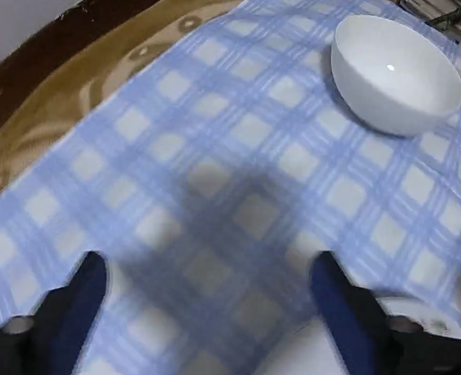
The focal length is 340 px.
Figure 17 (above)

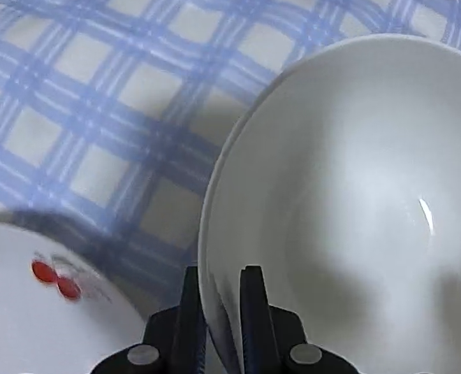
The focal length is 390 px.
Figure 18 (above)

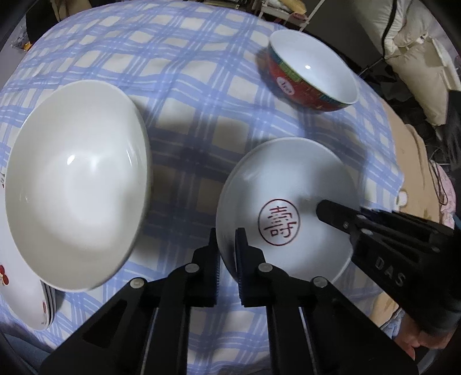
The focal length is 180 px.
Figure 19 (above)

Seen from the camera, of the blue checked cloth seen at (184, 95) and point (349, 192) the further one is the blue checked cloth seen at (184, 95).
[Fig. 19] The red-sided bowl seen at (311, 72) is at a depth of 170 mm.
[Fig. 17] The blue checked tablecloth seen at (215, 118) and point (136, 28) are 238 mm apart.
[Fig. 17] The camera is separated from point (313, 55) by 322 mm.
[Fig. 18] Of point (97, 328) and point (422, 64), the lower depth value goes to point (422, 64).
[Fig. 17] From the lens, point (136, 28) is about 419 mm away.
